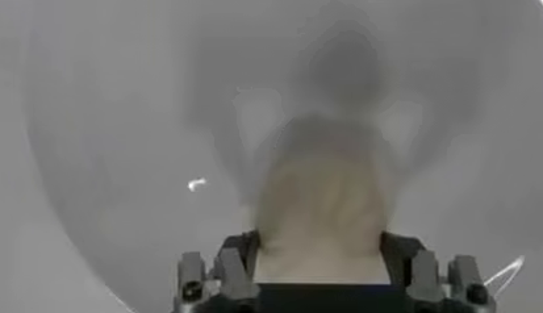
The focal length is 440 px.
Query: In this photo, does pixel (354,69) lie less than 40 cm from the point the shot was taken from? Reply YES or NO.
Result: YES
Query: distance camera pixel (87,276)
Result: 27.2 cm
Query: Quick one: depth of pixel (253,218)?
Result: 26.5 cm
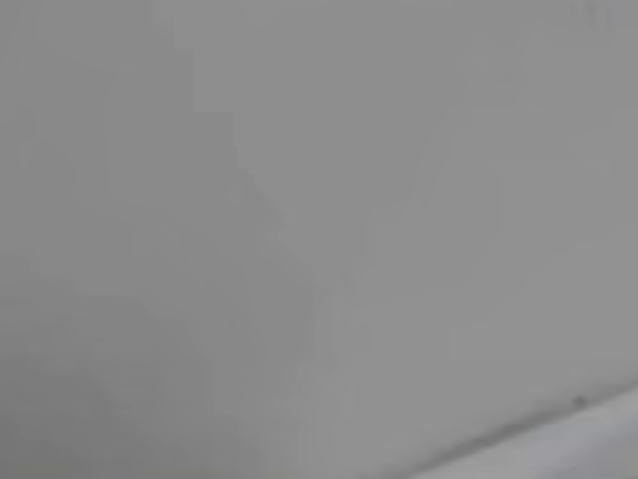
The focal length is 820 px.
Query: In this photo, does pixel (112,388) lie less than 53 cm from the point the shot was taken from? Reply YES or NO.
Result: NO
Query: distance camera pixel (232,341)
Result: 79.9 cm
Query: Quick one: depth of pixel (242,174)?
Result: 78.0 cm
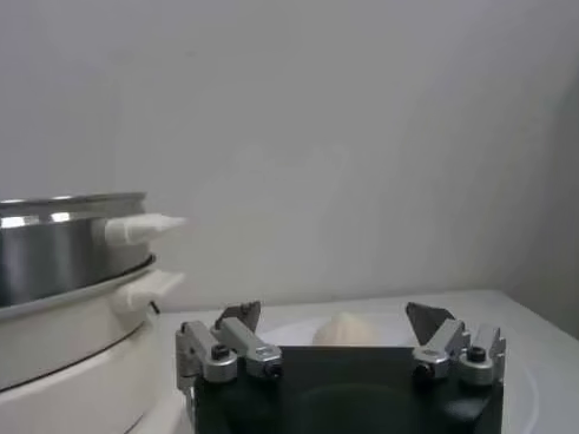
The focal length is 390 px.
Query: In this photo, does pixel (574,385) lie less than 20 cm from the point the shot was taken from? Reply YES or NO.
Result: NO
Query: distance camera pixel (568,52)
Result: 63.3 cm
Query: Quick one: depth of pixel (229,96)?
Result: 64.0 cm
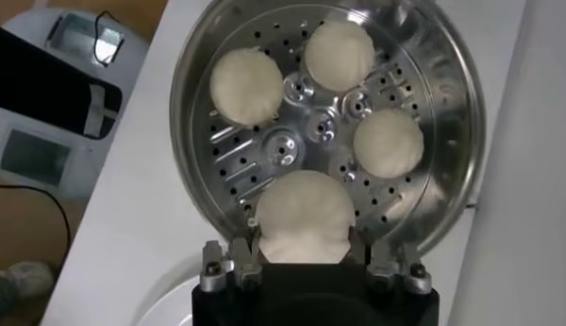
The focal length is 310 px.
Query: In this photo, does pixel (475,284) lie less than 30 cm from the point the shot was taken from? Reply YES or NO.
Result: NO
Query: distance camera pixel (26,50)
Result: 72.4 cm
Query: Quick one: depth of pixel (472,117)?
Result: 30.2 cm
